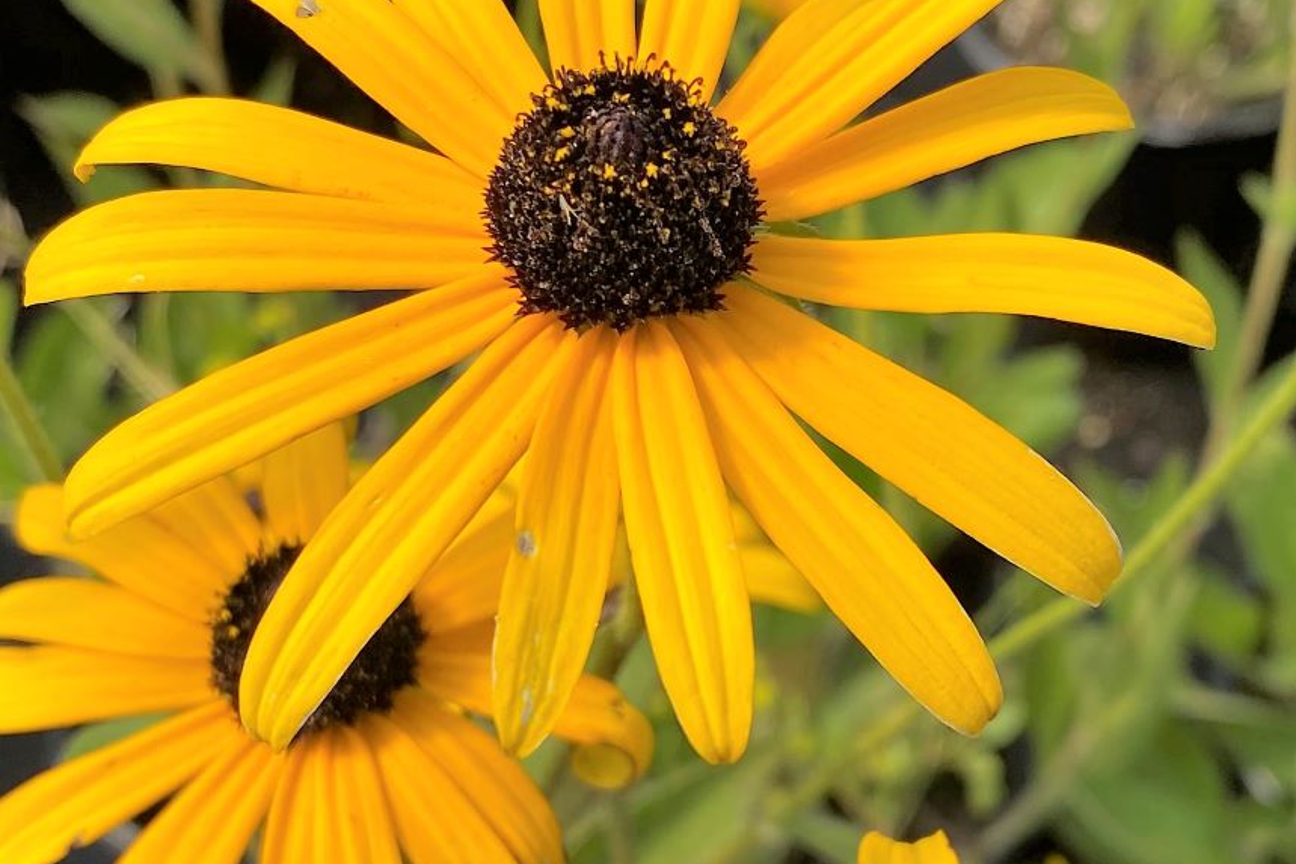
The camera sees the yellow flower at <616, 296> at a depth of sixteen centimetres.
